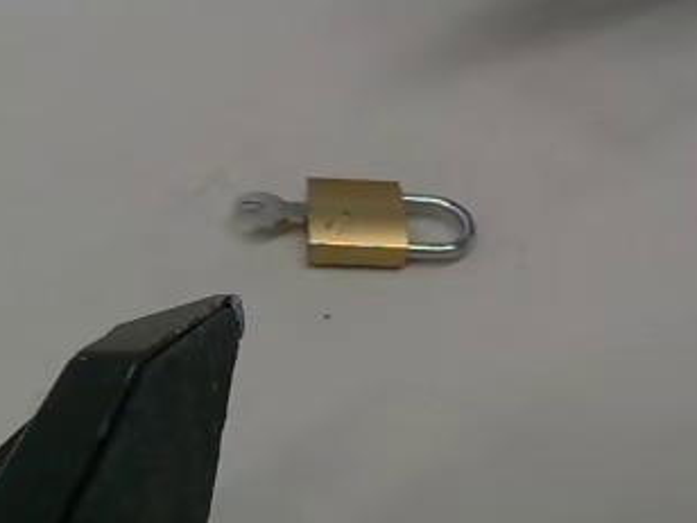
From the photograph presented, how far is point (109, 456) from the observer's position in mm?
70

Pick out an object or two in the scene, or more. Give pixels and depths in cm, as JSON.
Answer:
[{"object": "key", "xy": [261, 209], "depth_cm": 24.3}]

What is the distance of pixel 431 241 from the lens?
240 millimetres

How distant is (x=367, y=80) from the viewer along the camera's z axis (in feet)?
0.918

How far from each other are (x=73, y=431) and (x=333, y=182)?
0.574ft

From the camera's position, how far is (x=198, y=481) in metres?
0.091

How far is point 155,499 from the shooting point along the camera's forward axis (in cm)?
7.8

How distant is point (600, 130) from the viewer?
0.276 metres

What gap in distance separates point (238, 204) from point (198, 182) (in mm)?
13

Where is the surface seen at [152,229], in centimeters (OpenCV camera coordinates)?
(-4.9, -0.8, 23.6)

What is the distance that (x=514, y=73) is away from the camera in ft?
0.950

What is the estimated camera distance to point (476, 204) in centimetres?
25.0

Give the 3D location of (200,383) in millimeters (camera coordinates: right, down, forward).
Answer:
(-15, 13, 94)
